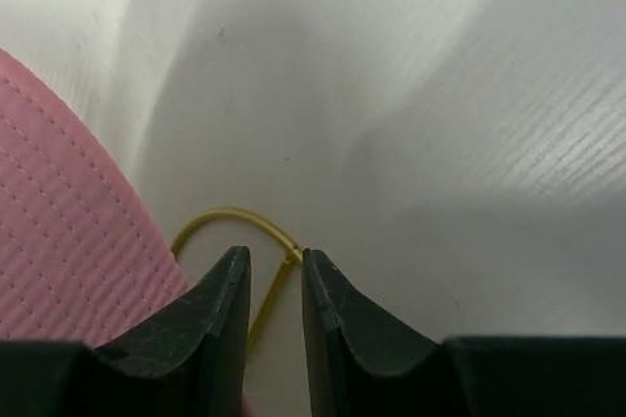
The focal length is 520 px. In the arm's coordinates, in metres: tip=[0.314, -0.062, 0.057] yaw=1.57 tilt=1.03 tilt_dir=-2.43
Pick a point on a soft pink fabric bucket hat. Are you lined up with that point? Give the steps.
Soft pink fabric bucket hat: pixel (3, 226)
Spot straight below the gripper: (379, 222)
Offset right in the image ≈ -0.023 m
Offset up in the image ≈ 0.013 m
Image right, in the arm's axes = (cos(yaw), sin(yaw)) = (cos(1.57), sin(1.57)) = (0.001, 1.000)
Image up, in the arm's axes = (-sin(yaw), cos(yaw)) = (-1.000, 0.001)
Move = offset right · image right + offset up · image up = -0.023 · (0.001, 1.000) + 0.013 · (-1.000, 0.001) = (-0.013, -0.023) m
New position = tip + move = (0.314, -0.062) + (-0.013, -0.023) = (0.301, -0.085) m
Distance to move = √((-0.013)² + (-0.023)²) = 0.026 m
Lined up (within 0.02 m)? 0.026 ≥ 0.02, so no
